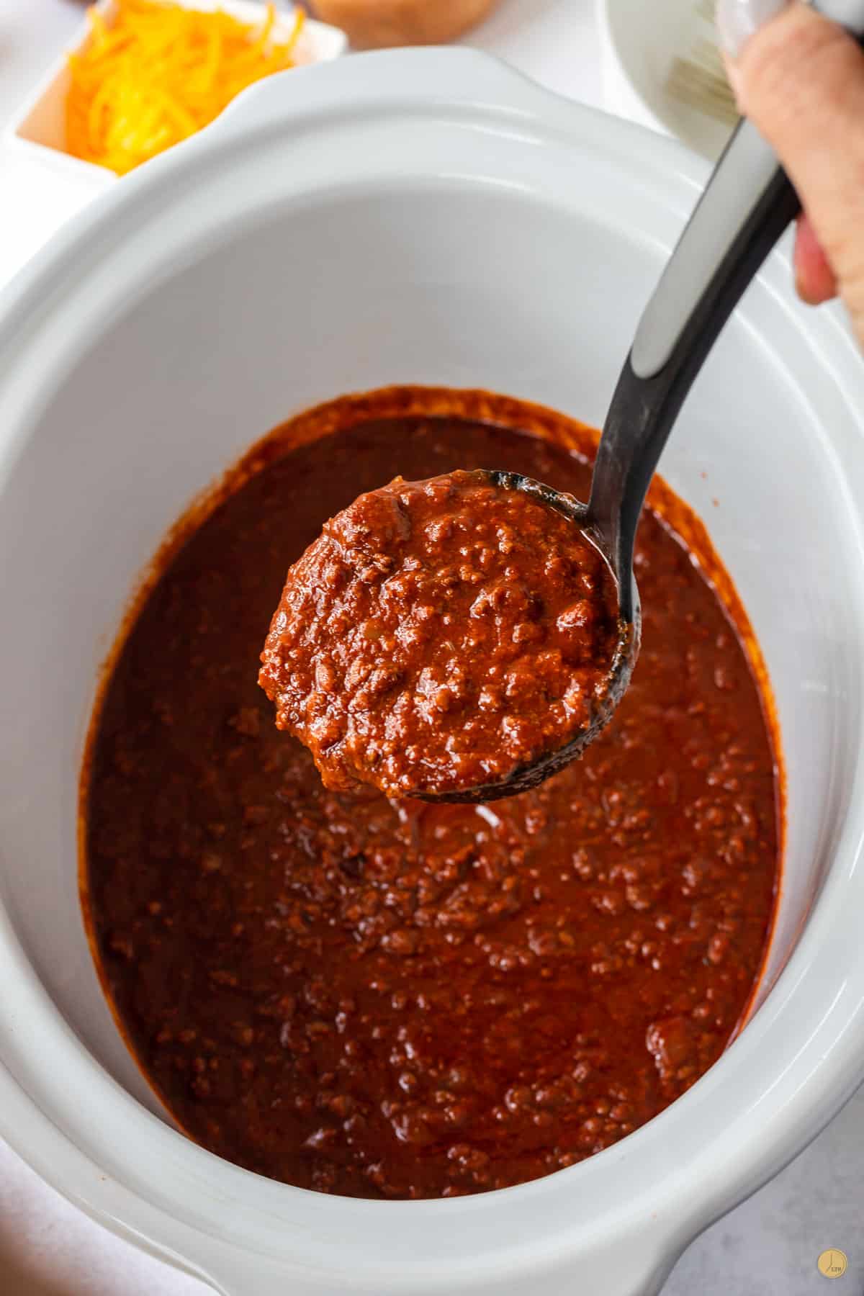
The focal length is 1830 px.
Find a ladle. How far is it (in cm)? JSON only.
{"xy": [659, 393], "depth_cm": 43.7}
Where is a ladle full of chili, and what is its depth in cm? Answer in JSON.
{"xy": [508, 563], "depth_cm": 46.2}
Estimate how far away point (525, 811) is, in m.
0.522
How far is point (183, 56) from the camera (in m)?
0.622
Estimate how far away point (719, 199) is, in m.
0.397
